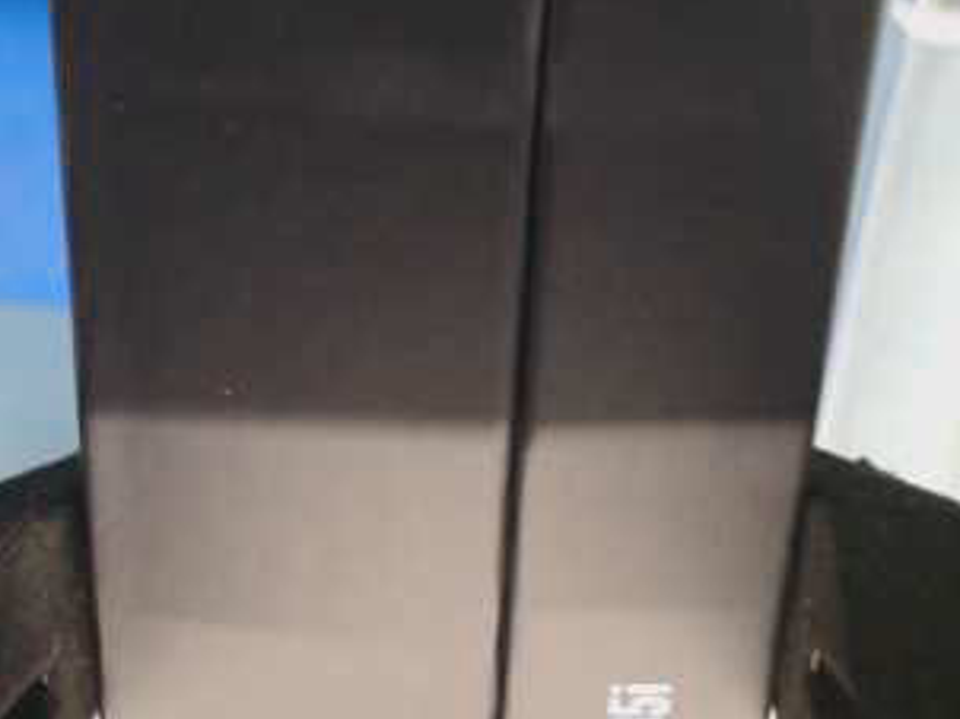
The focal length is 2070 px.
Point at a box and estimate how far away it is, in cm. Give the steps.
Pixel: (456, 243)
Edges: (77, 357), (824, 357)
Apparent size = 824 - 77 = 747 px
Actual size ~ 4.5 cm
Depth = focal length * actual size / apparent size = 2070 * 4.5 / 747 = 12.5 cm
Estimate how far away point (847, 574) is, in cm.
12.6
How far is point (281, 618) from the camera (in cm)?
13.6
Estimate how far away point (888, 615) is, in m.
0.117
